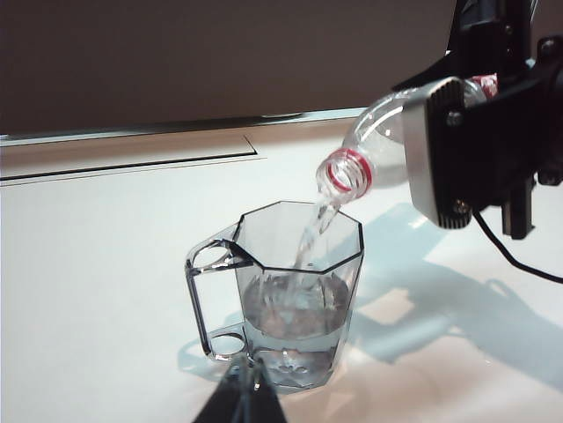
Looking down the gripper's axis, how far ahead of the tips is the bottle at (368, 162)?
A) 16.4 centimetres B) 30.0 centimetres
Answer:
A
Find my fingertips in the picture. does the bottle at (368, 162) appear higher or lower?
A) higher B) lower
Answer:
A
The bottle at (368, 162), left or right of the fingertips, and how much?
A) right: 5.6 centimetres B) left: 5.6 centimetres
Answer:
A
